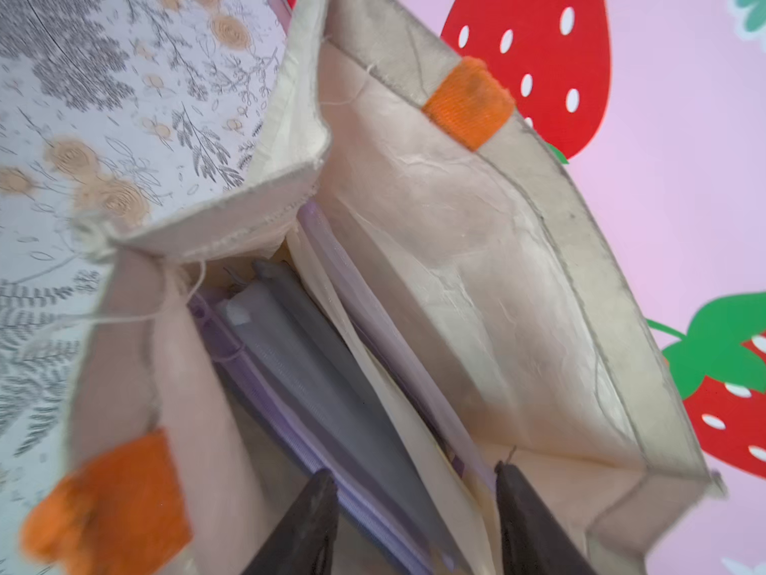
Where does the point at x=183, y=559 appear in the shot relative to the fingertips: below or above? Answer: below
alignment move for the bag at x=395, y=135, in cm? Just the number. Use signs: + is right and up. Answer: -1.2, +7.9
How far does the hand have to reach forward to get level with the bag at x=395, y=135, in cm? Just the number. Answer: 13.7
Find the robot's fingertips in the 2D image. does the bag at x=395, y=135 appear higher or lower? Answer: higher
